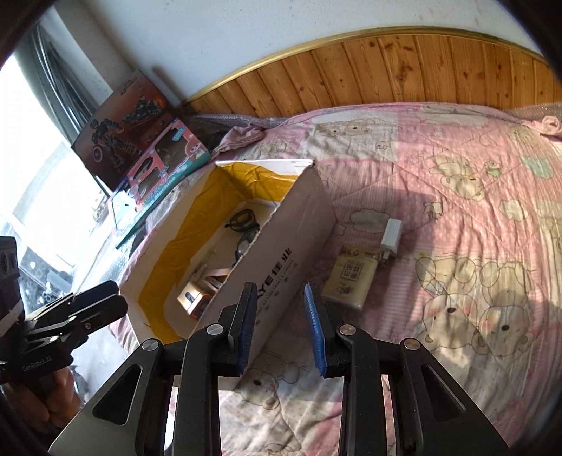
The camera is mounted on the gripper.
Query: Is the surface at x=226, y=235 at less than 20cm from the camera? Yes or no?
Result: no
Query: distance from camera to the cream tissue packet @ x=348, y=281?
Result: Close to 24.6cm.
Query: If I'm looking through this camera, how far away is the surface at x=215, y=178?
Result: Close to 40.3cm.
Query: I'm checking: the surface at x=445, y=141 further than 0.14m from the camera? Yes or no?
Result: yes
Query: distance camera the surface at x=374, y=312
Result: It's roughly 23.1cm from the lens.
